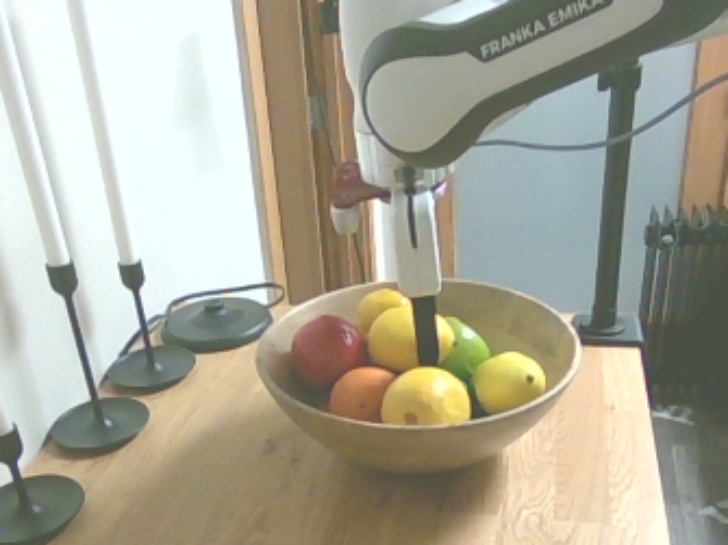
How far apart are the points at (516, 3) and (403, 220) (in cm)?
20.8
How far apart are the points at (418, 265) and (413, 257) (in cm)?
0.8
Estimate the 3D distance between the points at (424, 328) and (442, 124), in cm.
25.0
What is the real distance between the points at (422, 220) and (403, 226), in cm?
1.7
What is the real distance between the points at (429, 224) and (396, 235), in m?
0.028
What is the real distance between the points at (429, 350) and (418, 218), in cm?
15.7
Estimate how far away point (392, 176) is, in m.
0.729
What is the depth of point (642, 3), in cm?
49.1
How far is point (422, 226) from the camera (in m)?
0.698
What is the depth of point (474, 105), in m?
0.565
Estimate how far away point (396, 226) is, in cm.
70.0
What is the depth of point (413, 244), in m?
0.702
